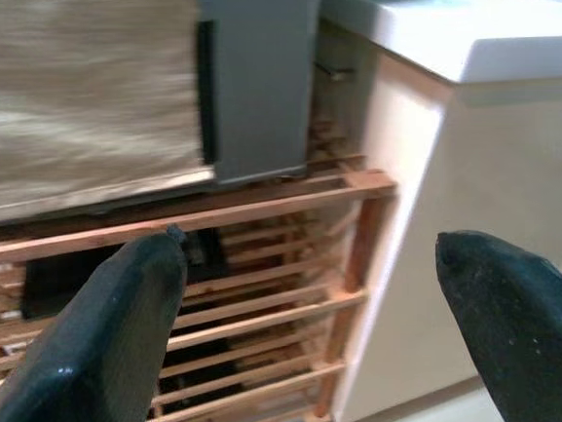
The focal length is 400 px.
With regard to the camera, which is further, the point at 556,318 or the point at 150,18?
the point at 150,18

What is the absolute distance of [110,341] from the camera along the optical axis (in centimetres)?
6.2

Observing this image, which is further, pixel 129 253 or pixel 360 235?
pixel 360 235

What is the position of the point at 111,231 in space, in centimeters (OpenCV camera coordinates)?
(-14.2, 1.7, 33.2)

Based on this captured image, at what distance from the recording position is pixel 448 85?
0.336 m

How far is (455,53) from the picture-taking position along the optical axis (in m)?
0.321

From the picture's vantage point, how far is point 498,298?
3.07 inches

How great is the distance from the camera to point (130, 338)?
0.068 m

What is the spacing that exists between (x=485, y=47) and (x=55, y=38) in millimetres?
315

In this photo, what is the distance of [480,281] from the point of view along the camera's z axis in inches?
3.28

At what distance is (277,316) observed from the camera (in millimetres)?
586

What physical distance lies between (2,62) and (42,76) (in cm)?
2.3

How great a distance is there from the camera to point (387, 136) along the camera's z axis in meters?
0.432

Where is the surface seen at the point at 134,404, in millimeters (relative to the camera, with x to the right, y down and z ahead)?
(-26, 35, 71)

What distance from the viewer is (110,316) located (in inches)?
2.53

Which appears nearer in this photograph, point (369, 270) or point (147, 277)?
point (147, 277)

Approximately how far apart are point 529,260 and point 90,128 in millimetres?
307

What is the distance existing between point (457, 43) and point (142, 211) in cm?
30.1

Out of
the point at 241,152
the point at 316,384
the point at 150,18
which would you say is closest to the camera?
the point at 150,18

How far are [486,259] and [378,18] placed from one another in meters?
0.379

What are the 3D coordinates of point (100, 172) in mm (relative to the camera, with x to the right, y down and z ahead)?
(-149, -32, 325)

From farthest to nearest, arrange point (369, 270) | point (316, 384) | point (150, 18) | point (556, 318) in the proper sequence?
point (316, 384), point (369, 270), point (150, 18), point (556, 318)

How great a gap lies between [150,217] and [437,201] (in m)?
0.289
